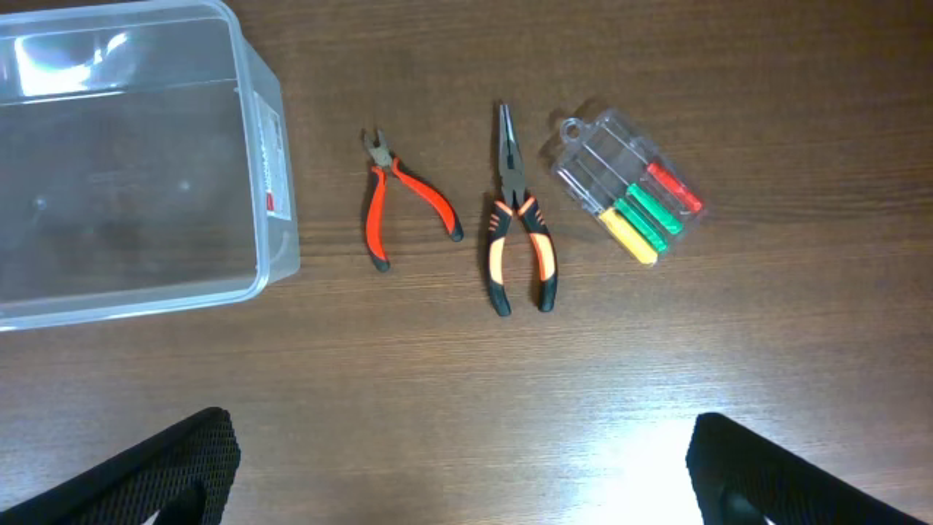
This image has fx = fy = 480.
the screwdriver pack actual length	13.5 cm.
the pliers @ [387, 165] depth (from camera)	38.0 cm.
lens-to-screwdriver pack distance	38.0 cm.
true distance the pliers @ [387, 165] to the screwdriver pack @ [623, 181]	19.0 cm.
